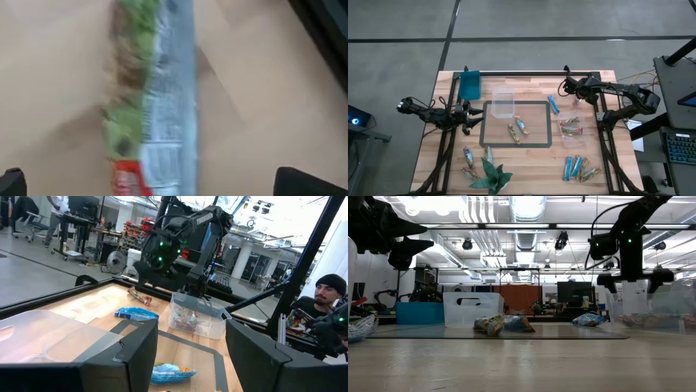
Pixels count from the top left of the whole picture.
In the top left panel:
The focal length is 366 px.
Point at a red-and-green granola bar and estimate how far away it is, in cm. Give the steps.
Position in the image: (151, 183)
Edge pixels: (103, 122), (197, 120)
Apparent size = sqrt((197 - 103)**2 + (122 - 120)**2) = 94 px
Physical size ~ 4.1 cm
Distance from the camera = focal length * physical size / apparent size = 366 * 4.1 / 94 = 16.0 cm
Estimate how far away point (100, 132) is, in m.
0.170
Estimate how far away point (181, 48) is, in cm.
15.7
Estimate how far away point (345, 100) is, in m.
0.164
